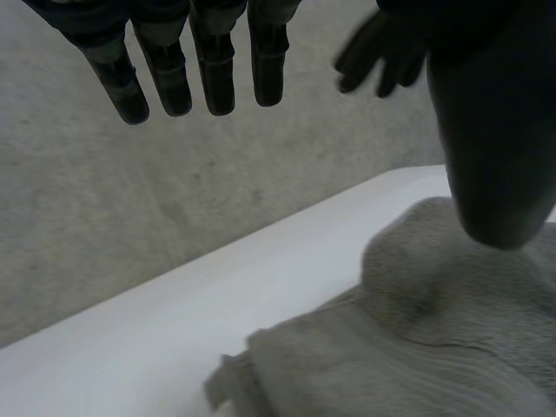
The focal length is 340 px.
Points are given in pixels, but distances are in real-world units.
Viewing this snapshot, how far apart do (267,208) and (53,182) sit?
403 millimetres

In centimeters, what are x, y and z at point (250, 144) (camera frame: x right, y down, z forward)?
(-6.1, -14.3, 73.3)

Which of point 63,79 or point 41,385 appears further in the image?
point 63,79

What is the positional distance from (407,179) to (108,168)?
25.44 inches

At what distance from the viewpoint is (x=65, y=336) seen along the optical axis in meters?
0.49

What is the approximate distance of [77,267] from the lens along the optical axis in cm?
57.2

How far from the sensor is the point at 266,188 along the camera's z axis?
758mm

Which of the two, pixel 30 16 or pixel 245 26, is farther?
pixel 245 26

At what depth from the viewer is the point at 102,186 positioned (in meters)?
0.59

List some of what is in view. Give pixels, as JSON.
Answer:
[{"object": "folded towel", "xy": [408, 348]}]

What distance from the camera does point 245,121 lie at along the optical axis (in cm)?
72.5

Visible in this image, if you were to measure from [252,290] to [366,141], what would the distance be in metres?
0.61

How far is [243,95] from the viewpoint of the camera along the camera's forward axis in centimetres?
72.0

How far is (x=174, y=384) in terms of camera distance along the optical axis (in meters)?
0.31

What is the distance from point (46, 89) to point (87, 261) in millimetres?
285

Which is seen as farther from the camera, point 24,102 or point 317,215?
point 317,215

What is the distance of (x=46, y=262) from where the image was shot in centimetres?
54.9

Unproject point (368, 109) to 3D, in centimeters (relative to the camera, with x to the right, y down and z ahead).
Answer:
(24.1, -27.5, 91.4)
